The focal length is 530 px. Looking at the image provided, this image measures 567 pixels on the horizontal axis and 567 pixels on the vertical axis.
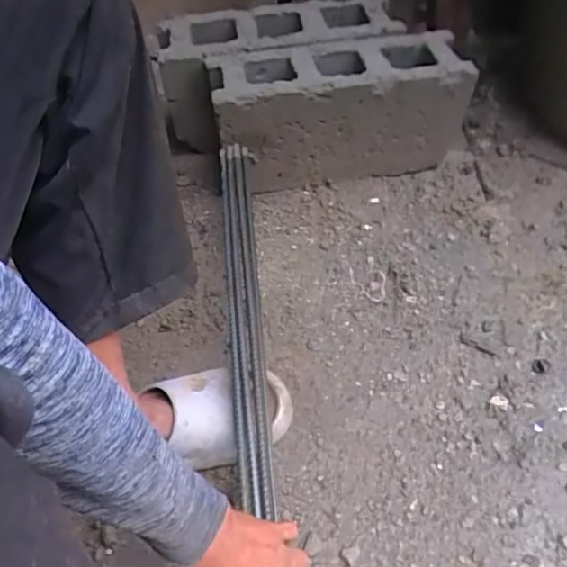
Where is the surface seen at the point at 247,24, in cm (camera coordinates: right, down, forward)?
(-5.2, -37.9, 77.9)

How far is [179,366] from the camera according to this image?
72.1cm

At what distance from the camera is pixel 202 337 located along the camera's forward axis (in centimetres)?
75.0

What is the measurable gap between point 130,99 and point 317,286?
438mm

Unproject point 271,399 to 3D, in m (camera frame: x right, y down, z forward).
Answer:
(-0.014, 0.135, 0.619)

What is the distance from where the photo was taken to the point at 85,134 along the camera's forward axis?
1.233 feet

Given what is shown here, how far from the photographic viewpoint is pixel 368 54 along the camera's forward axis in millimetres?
792

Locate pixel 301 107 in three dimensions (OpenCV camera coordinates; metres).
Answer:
(0.025, -0.249, 0.751)

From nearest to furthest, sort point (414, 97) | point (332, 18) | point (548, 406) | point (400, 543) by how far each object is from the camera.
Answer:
1. point (400, 543)
2. point (548, 406)
3. point (414, 97)
4. point (332, 18)

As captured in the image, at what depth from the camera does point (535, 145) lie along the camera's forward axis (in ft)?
2.932

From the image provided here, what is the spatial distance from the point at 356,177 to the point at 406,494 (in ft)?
1.621

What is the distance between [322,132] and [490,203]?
0.950ft

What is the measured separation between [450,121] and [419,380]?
1.330 feet

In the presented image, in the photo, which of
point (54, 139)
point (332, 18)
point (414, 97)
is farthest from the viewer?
point (332, 18)

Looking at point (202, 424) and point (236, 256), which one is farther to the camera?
point (236, 256)

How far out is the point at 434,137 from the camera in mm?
838

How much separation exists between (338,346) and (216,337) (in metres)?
0.172

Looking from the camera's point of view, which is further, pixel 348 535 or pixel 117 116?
pixel 348 535

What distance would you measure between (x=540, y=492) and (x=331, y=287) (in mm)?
367

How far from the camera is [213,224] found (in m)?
0.865

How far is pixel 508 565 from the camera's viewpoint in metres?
0.568

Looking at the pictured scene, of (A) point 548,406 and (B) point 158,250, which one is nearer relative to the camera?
(B) point 158,250

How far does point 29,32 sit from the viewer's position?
33.4 cm
